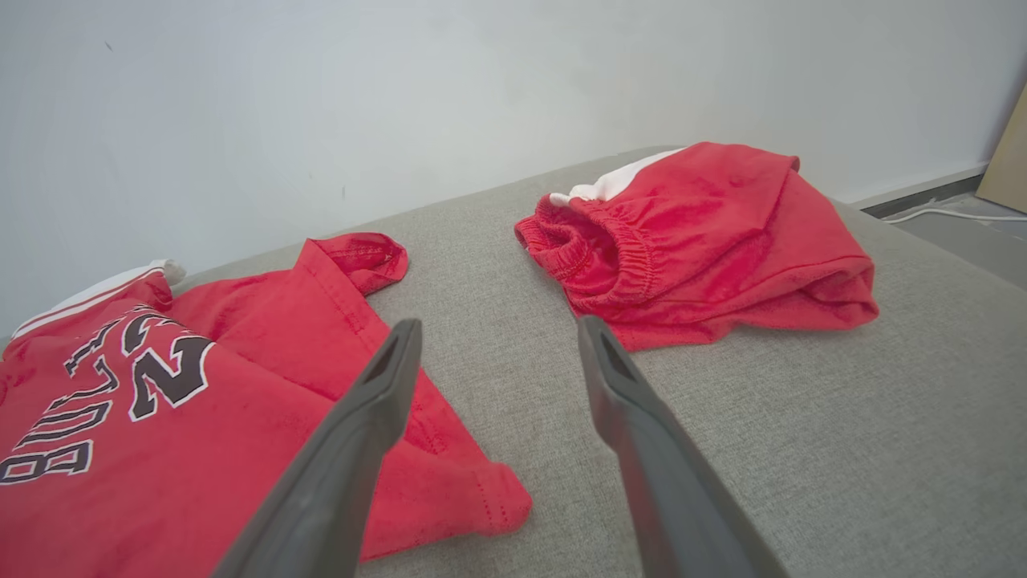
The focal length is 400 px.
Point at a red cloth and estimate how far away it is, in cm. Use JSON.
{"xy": [718, 247], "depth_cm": 18.7}
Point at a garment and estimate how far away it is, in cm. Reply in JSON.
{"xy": [169, 396], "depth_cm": 20.7}
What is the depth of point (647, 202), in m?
0.222
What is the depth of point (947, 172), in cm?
66.9
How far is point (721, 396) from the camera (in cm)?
17.2
